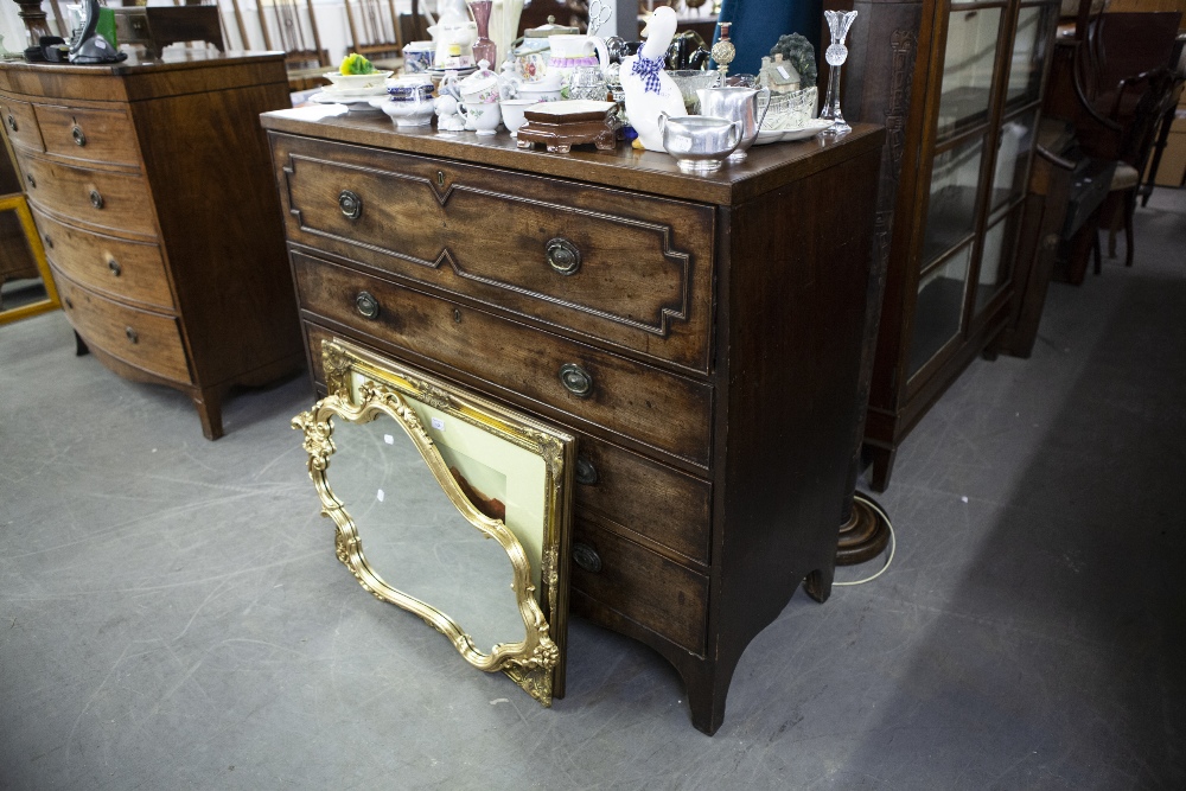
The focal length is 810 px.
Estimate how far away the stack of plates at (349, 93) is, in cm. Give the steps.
Edges: (311, 95), (387, 94)
Physical size ≈ 16.2 cm
Apparent size = √((387 - 311)² + (95 - 94)²) = 76 px
Distance from the camera = focal length × physical size / apparent size = 810 × 16.2 / 76 = 172.7 cm
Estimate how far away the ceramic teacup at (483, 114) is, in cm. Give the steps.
Edges: (479, 92), (479, 135)
Physical size ≈ 7.8 cm
Apparent size = 135 - 92 = 43 px
Distance from the camera = focal length × physical size / apparent size = 810 × 7.8 / 43 = 146.9 cm
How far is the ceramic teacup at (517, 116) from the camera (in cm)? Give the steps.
Edges: (513, 99), (513, 137)
Physical size ≈ 6.8 cm
Apparent size = 137 - 99 = 38 px
Distance from the camera = focal length × physical size / apparent size = 810 × 6.8 / 38 = 144.9 cm
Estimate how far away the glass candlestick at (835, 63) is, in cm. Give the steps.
Edges: (840, 10), (836, 134)
Physical size ≈ 22.5 cm
Apparent size = √((840 - 836)² + (134 - 10)²) = 124 px
Distance from the camera = focal length × physical size / apparent size = 810 × 22.5 / 124 = 147.0 cm
